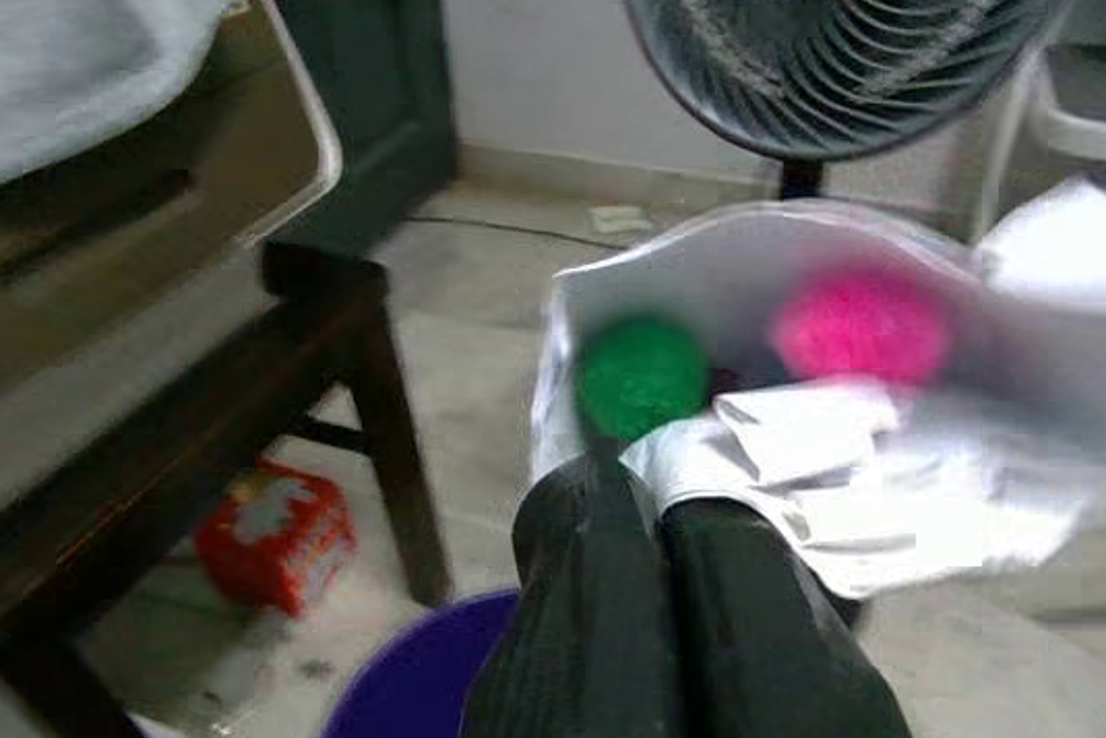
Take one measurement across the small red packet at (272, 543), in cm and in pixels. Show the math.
Physical size ≈ 16.9 cm
Edge pixels: (230, 596), (327, 478)
Size in the image = sqrt((327 - 230)^2 + (596 - 478)^2) = 153 px
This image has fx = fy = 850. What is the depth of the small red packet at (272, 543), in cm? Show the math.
Distance = focal length * physical size / size in the image = 850 * 16.9 / 153 = 93.9 cm
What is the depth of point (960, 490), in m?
0.115
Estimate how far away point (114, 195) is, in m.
0.435
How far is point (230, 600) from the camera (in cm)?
96.2
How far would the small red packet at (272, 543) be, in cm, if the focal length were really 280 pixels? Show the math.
Distance = focal length * physical size / size in the image = 280 * 16.9 / 153 = 30.9 cm
